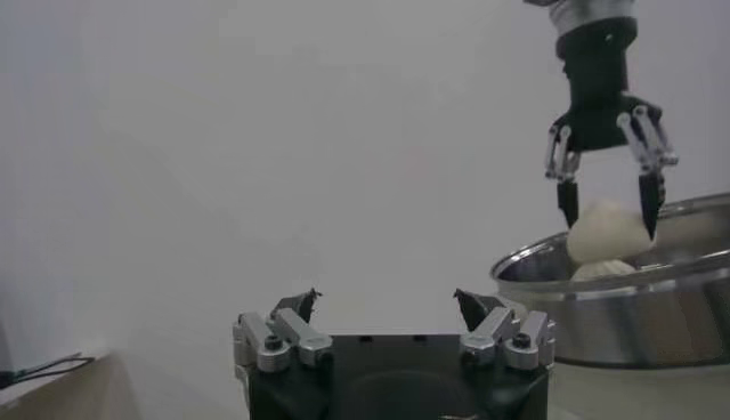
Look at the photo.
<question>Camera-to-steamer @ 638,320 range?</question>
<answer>26.7 centimetres</answer>
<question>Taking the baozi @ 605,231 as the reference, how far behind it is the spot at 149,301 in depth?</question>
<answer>36.8 centimetres</answer>
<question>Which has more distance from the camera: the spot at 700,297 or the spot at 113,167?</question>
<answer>the spot at 113,167</answer>
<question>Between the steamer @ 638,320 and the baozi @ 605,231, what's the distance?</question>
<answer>8.2 centimetres</answer>
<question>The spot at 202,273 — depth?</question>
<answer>69.1 centimetres</answer>
